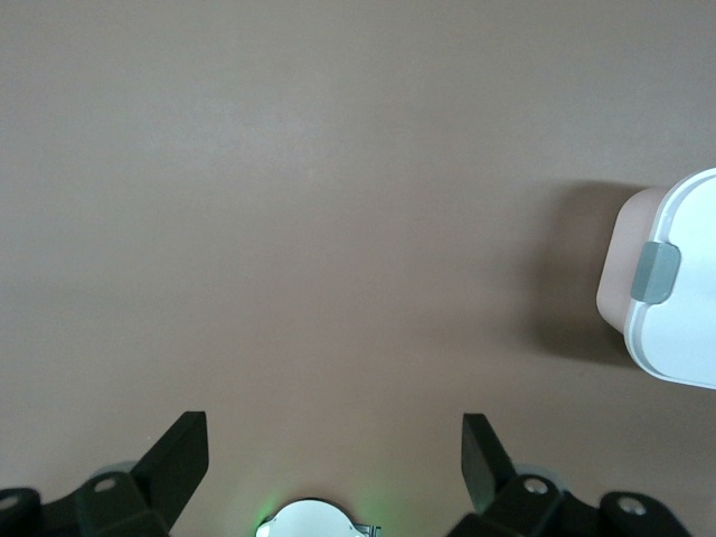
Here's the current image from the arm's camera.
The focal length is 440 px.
The camera sees point (254,56) at a depth of 0.580 metres.
The depth at point (434,371) is 0.646 metres.
The depth at point (218,96) is 0.592 metres.
From the camera's viewpoint, the closer of point (442,134) and point (25,439) is point (442,134).
The estimated distance from point (434,371) to point (254,56) is 0.511 metres.
Looking through the camera, point (294,484) is about 0.695 metres away.
The real-world distance between point (294,484) and point (218,96) is approximately 0.599 metres.
